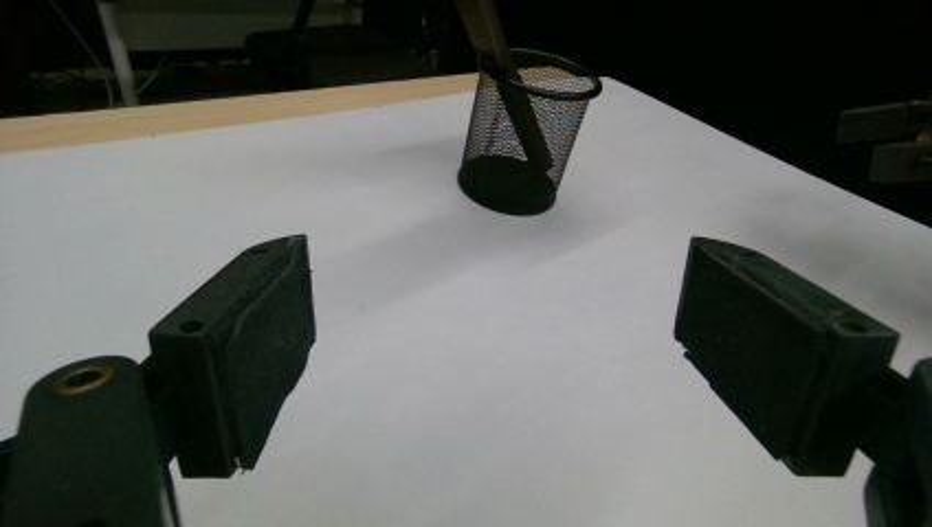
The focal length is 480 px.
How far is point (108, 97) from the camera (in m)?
1.555
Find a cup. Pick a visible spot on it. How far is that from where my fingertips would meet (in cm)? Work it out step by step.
Where the fingertips would meet: at (508, 271), depth: about 11.2 cm
Cup: at (526, 132), depth: about 32.7 cm
Ahead = object depth - fingertip depth = 32.7 - 11.2 = 21.5 cm
Right of the fingertips: about 3.2 cm
Down from the fingertips: about -9.2 cm
Distance = sqrt(ahead^2 + right^2 + down^2) = sqrt(21.5^2 + 3.2^2 + (-9.2)^2) = 23.6 cm
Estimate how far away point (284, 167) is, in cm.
36.2
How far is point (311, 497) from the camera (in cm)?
18.8
